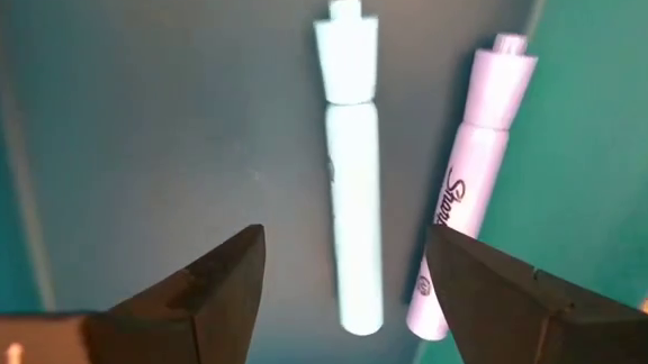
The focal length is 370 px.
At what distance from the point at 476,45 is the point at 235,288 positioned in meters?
0.109

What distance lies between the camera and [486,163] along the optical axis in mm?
127

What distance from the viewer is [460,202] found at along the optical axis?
13.3 cm

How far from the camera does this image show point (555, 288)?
0.067 m

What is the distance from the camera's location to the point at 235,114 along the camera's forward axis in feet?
0.404

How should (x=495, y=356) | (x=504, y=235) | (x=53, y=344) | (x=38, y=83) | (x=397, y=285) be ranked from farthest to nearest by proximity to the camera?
1. (x=397, y=285)
2. (x=504, y=235)
3. (x=38, y=83)
4. (x=495, y=356)
5. (x=53, y=344)

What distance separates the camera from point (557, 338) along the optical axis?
5.8 centimetres

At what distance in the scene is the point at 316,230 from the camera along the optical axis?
0.147 meters

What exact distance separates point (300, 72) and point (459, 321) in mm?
87

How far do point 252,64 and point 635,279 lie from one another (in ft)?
0.398

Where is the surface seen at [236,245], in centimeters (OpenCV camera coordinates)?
(-2.1, 1.5, 8.7)

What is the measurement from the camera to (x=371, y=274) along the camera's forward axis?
0.136 meters

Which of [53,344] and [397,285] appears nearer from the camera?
[53,344]

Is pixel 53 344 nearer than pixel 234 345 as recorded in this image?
Yes

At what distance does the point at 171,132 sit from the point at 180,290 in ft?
0.242

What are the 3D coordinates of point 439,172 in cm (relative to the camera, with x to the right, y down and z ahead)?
(4.5, -0.4, 14.2)

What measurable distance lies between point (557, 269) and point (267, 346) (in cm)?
12.6

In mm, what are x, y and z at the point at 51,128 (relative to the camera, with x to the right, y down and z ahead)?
(-90, -18, 117)

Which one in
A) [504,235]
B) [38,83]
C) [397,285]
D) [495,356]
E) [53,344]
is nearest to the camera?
[53,344]

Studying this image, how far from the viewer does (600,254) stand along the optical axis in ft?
0.331

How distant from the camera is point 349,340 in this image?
17.6 centimetres

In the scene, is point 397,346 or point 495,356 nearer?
point 495,356

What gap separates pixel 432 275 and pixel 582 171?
0.177 ft
